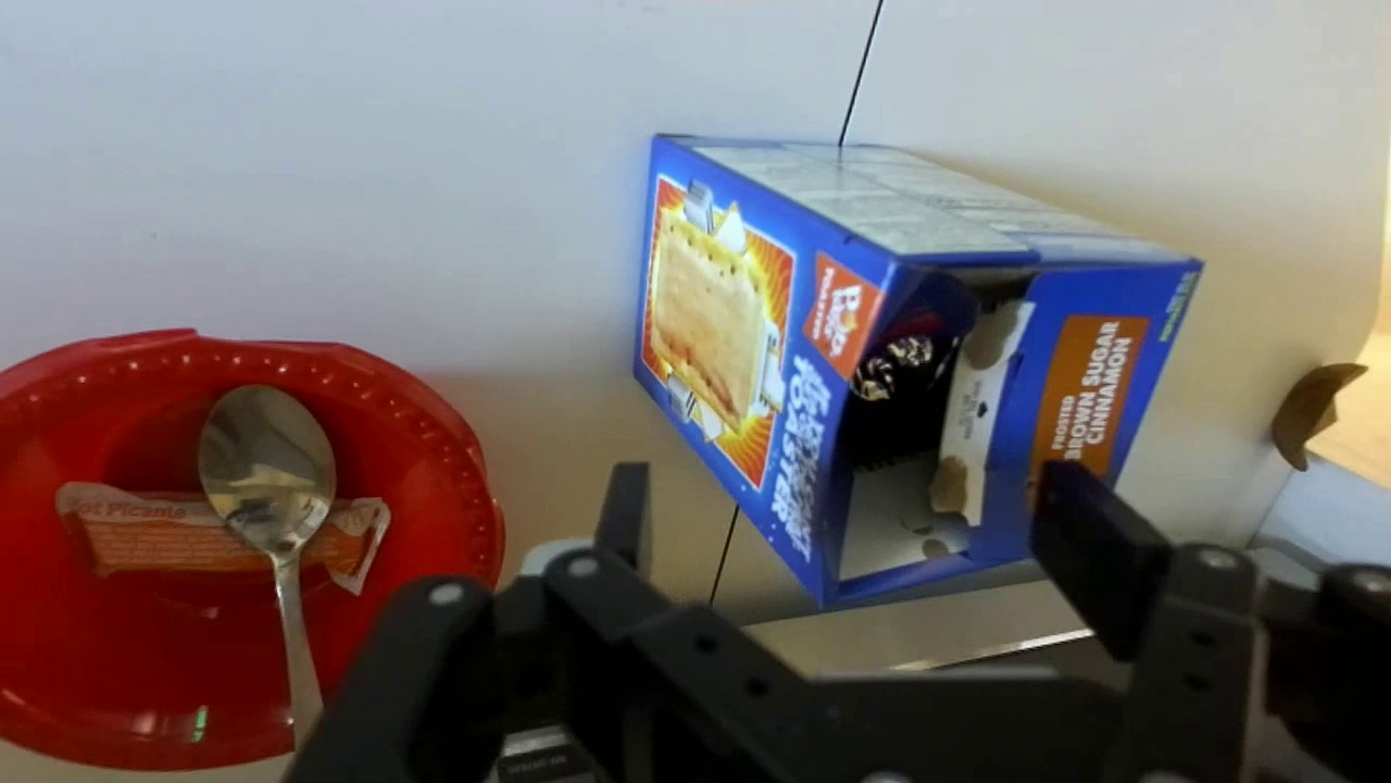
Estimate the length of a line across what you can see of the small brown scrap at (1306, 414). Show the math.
True size ≈ 6.5 cm
Edges: (1282, 455), (1338, 363)
Size in pixels = √((1338 - 1282)² + (455 - 363)²) = 108 px
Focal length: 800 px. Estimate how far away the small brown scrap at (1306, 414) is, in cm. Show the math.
Depth = focal length × true size / size in pixels = 800 × 6.5 / 108 = 48.1 cm
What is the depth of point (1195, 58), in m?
0.350
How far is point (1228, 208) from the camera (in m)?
0.404
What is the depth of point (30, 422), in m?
0.185
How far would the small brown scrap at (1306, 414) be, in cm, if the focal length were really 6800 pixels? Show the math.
Depth = focal length × true size / size in pixels = 6800 × 6.5 / 108 = 409.3 cm
